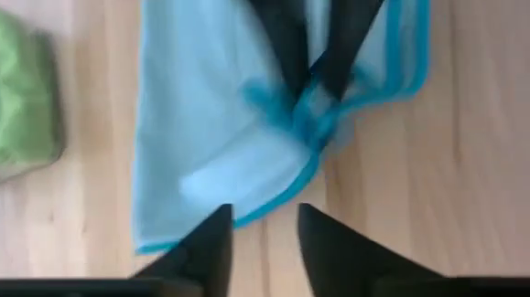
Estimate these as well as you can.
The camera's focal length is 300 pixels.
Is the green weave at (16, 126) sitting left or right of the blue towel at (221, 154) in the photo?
left
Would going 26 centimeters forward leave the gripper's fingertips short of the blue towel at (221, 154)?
no
